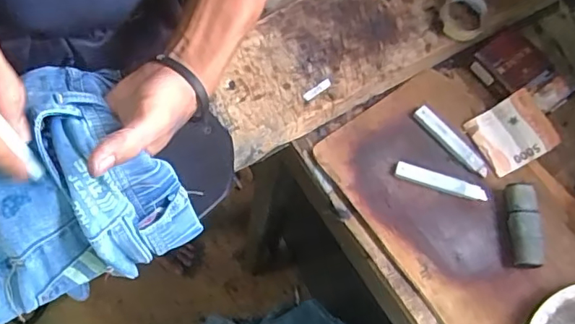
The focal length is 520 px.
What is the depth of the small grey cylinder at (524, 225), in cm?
50.1
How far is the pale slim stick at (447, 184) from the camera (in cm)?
49.5
